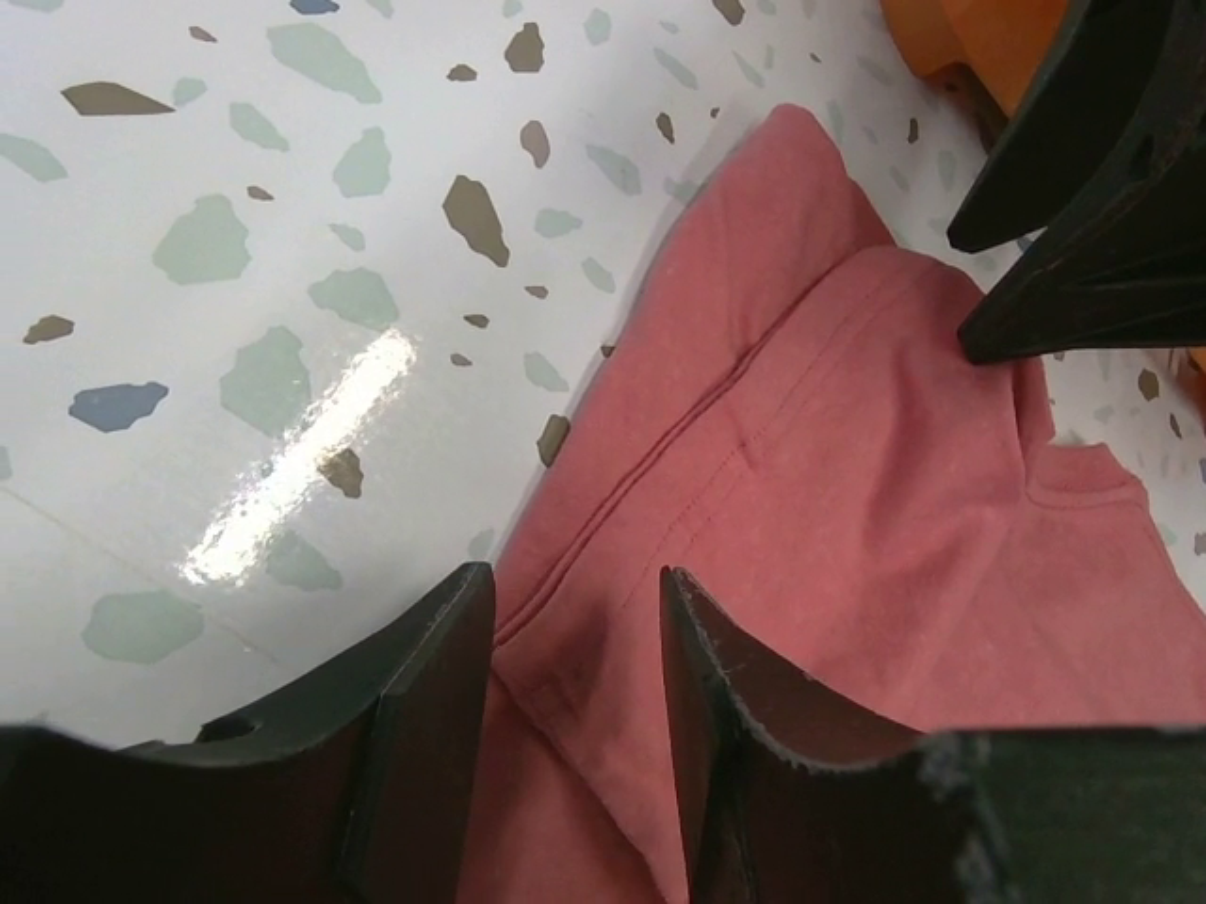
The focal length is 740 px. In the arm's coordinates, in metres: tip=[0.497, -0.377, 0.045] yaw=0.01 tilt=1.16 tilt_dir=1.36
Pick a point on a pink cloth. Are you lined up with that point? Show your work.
Pink cloth: at (788, 434)
Spot straight below the gripper: (536, 587)
Gap right in the picture ≈ 0.074 m
Gap up in the picture ≈ 0.046 m
Picture right, in the arm's axes = (cos(yaw), sin(yaw)) = (cos(0.01), sin(0.01)) = (1.000, 0.010)
Picture up, in the arm's axes = (-sin(yaw), cos(yaw)) = (-0.010, 1.000)
Move = gap right * picture right + gap up * picture up = 0.074 * (1.000, 0.010) + 0.046 * (-0.010, 1.000) = (0.074, 0.047) m
Target = tip + move = (0.497, -0.377) + (0.074, 0.047) = (0.571, -0.330) m
Length of the move = sqrt(0.074^2 + 0.047^2) = 0.088 m
Lined up (within 0.02 m)? 0.088 >= 0.02, so no
